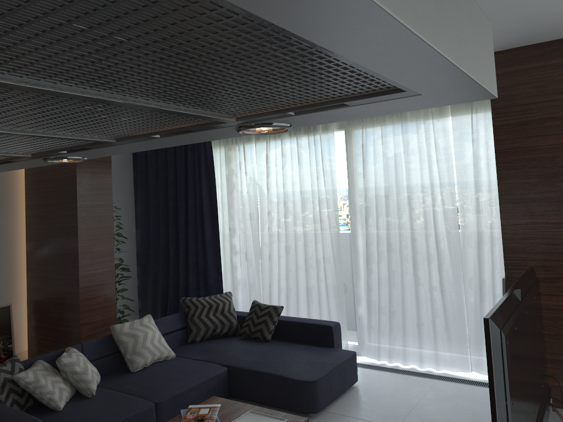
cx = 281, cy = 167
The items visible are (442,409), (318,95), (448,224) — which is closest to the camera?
(318,95)

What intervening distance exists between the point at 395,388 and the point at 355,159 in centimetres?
226

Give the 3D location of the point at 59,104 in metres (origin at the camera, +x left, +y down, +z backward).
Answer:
(0.15, -0.04, -0.33)

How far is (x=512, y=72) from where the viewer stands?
285 centimetres

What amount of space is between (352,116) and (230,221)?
19.3 feet

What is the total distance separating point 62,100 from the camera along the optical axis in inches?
12.5

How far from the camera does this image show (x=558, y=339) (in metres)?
2.69

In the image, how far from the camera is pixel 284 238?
230 inches

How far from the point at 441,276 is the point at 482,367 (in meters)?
0.88

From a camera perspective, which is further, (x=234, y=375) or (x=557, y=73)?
(x=234, y=375)

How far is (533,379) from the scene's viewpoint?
2155mm

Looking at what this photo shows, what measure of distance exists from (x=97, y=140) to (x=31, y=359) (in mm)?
4015

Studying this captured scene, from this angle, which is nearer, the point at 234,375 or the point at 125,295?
the point at 234,375

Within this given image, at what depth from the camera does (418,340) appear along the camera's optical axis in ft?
15.7

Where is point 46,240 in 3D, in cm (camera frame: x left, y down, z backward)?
(269, 83, -555)

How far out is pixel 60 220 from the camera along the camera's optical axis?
213 inches

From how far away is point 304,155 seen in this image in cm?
567

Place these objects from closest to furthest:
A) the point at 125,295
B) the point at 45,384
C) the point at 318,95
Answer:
the point at 318,95 < the point at 45,384 < the point at 125,295

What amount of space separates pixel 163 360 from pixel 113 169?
3.27 metres

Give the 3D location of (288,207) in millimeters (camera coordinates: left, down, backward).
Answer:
(-81, 478, -5753)

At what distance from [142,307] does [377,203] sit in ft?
13.0

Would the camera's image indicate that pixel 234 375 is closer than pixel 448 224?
Yes

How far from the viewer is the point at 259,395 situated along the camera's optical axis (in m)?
4.10
